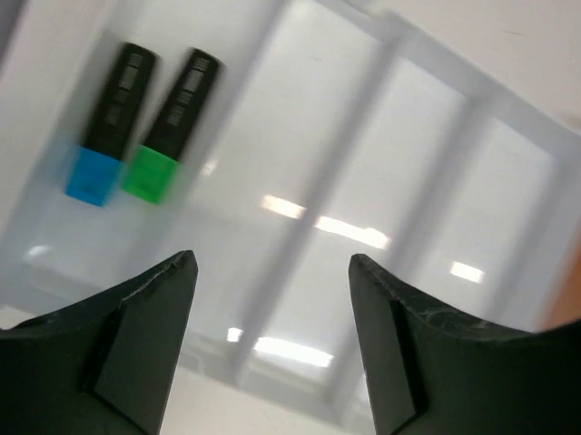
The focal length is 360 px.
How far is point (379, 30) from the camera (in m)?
0.245
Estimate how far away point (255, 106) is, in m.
0.243
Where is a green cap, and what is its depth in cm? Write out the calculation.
Location: (152, 169)
Endpoints: (140, 196), (160, 153)
Apparent size = sqrt((160 - 140)^2 + (196 - 153)^2) = 47 px
Physical size: about 3.0 cm
Distance from the camera = focal length * physical size / apparent size = 360 * 3.0 / 47 = 23.0 cm
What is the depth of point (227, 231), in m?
0.246
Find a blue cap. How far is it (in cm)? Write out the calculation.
Location: (95, 171)
Endpoints: (84, 201), (101, 154)
Apparent size = sqrt((101 - 84)^2 + (201 - 154)^2) = 50 px
Physical size: about 3.1 cm
Distance from the camera = focal length * physical size / apparent size = 360 * 3.1 / 50 = 22.3 cm
